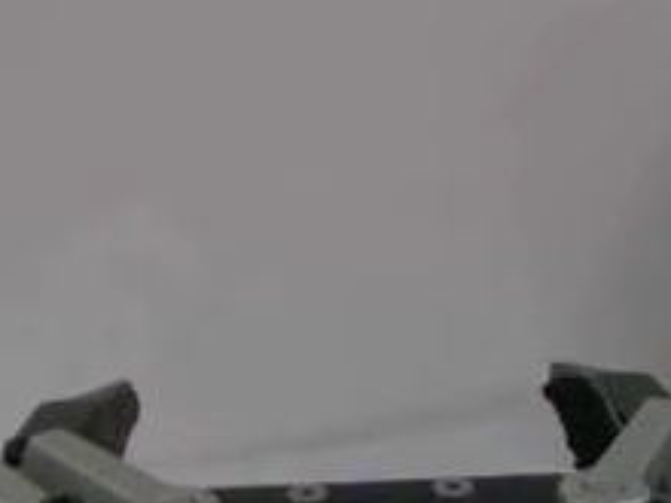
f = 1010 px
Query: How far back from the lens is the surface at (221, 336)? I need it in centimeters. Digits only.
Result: 71.6
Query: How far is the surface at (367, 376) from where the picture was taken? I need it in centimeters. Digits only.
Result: 73.6
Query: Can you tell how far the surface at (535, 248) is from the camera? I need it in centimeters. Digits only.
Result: 72.8
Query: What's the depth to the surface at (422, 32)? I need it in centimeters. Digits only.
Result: 68.0
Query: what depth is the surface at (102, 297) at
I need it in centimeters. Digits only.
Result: 69.8
